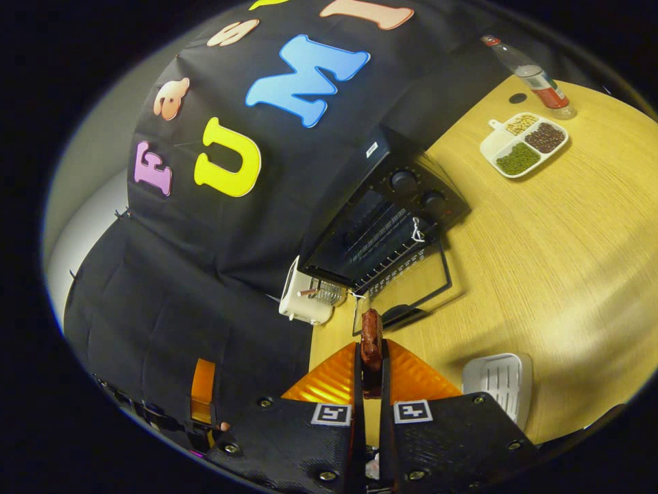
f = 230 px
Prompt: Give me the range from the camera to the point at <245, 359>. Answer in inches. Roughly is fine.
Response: Approx. 42 inches

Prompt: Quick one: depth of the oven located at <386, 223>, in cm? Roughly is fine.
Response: Approx. 46 centimeters

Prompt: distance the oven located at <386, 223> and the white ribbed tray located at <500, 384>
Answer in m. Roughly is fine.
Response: Approx. 0.40 meters

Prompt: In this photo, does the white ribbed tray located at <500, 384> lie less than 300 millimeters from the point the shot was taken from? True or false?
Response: True

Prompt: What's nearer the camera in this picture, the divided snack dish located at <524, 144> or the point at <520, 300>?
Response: The point at <520, 300>

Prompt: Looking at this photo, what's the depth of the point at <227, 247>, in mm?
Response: Approx. 995 millimeters

